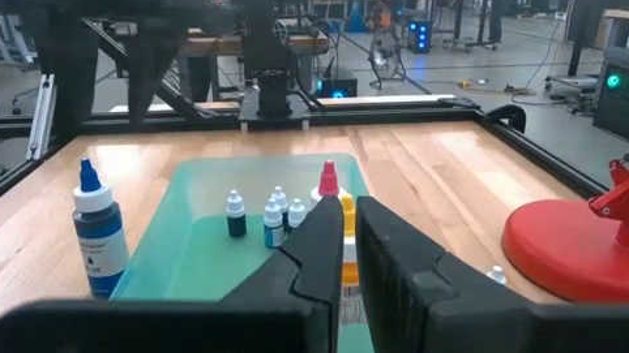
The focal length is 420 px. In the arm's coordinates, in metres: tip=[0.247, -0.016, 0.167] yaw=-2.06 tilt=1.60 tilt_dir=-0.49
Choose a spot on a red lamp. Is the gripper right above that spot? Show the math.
Red lamp: at (589, 248)
Going straight down, the gripper lands: below the picture
Offset right in the picture ≈ 0.233 m
Offset up in the picture ≈ 0.222 m
Picture right, in the arm's axes = (cos(yaw), sin(yaw)) = (cos(-2.06), sin(-2.06)) = (-0.470, -0.883)
Picture up, in the arm's axes = (-sin(yaw), cos(yaw)) = (0.883, -0.470)
Move = offset right · picture right + offset up · picture up = 0.233 · (-0.470, -0.883) + 0.222 · (0.883, -0.470) = (0.087, -0.310) m
Target = tip + move = (0.247, -0.016) + (0.087, -0.310) = (0.334, -0.326) m
Length of the move = √(0.087² + (-0.310)²) = 0.322 m
Lined up (within 0.02 m)? 0.322 ≥ 0.02, so no
